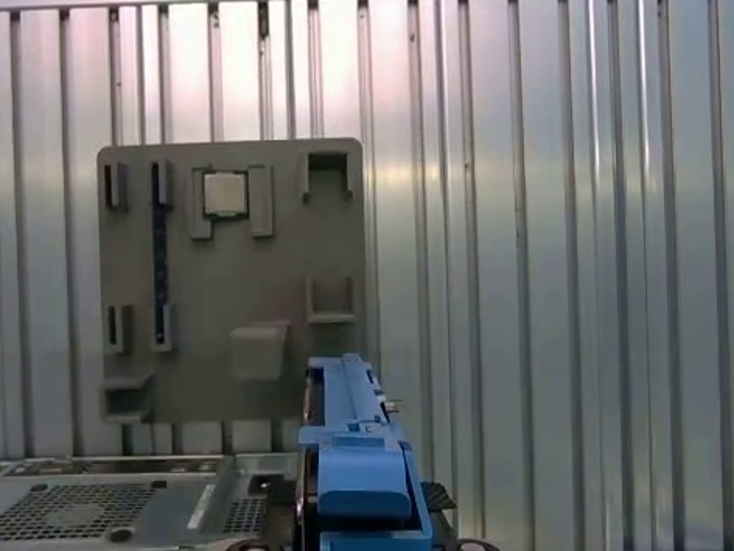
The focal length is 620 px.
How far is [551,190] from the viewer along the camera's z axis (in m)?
0.502

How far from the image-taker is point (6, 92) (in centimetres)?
46.5

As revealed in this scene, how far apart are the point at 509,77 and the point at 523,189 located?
0.090 m

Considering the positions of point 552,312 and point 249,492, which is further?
point 552,312

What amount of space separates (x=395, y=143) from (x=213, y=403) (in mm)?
249

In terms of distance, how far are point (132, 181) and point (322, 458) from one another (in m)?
0.389

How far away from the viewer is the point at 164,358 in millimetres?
469

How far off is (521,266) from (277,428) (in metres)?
0.233

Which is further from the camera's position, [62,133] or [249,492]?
[62,133]

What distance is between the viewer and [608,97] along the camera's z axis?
1.661 feet

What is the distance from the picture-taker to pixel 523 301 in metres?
0.501

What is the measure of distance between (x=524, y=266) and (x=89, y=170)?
0.355 m

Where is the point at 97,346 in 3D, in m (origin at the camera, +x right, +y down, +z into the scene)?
(-0.214, 0.056, 0.471)

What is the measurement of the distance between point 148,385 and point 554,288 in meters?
0.325

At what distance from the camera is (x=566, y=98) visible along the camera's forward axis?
1.656ft

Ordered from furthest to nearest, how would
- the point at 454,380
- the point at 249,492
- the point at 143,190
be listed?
the point at 454,380 > the point at 143,190 > the point at 249,492

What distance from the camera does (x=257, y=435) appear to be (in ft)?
1.584

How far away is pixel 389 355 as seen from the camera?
0.492m

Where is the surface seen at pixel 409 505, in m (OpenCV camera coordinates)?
(0.009, 0.047, 0.128)

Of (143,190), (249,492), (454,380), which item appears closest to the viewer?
(249,492)

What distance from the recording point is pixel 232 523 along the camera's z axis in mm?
353

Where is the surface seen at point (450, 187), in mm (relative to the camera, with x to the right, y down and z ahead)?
(65, -70, 496)

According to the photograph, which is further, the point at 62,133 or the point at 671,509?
the point at 671,509
